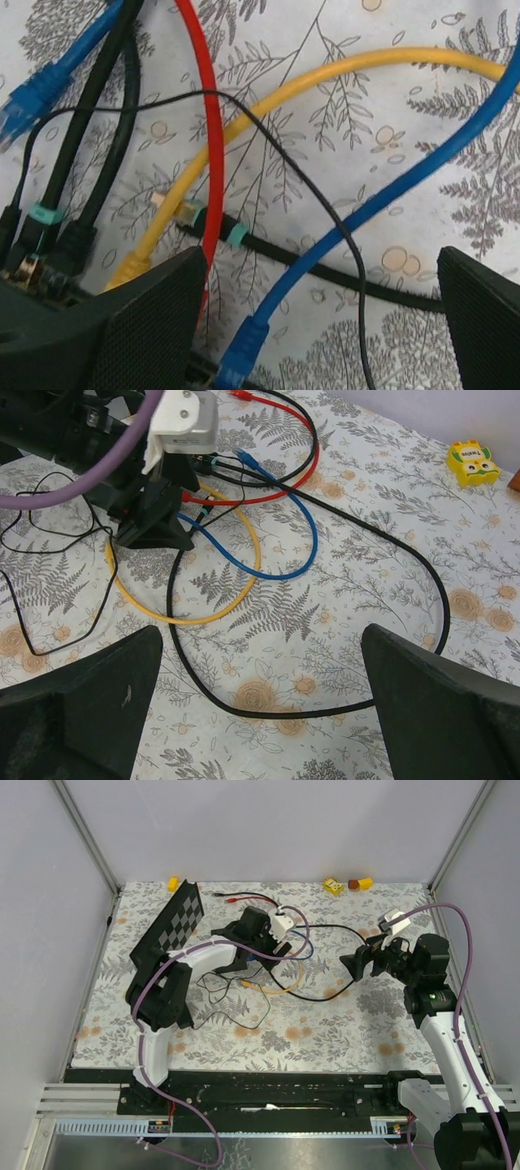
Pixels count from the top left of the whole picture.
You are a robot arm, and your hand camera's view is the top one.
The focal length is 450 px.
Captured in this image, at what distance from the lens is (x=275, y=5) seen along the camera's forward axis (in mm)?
193

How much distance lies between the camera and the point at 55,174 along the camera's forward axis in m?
0.204

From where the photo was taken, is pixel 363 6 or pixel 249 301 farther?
pixel 249 301

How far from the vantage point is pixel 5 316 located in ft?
0.670

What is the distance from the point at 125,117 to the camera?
0.203m

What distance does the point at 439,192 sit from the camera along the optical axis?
0.589 feet

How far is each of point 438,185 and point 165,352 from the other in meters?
0.124

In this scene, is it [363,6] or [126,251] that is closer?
[363,6]

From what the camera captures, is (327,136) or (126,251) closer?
(327,136)

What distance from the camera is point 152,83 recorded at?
0.210 metres

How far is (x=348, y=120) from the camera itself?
18.8 centimetres

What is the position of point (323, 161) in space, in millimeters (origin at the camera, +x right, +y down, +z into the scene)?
(27, -14, 192)

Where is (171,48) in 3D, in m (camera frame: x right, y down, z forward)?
(-0.038, -0.064, 0.206)

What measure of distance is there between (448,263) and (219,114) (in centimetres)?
10.5

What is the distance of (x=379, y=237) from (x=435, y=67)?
0.074 m

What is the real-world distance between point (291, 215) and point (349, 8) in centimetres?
9.0

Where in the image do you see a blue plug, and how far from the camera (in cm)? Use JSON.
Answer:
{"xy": [235, 353], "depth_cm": 18.4}

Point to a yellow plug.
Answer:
[129, 269]

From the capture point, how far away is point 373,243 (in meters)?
0.188
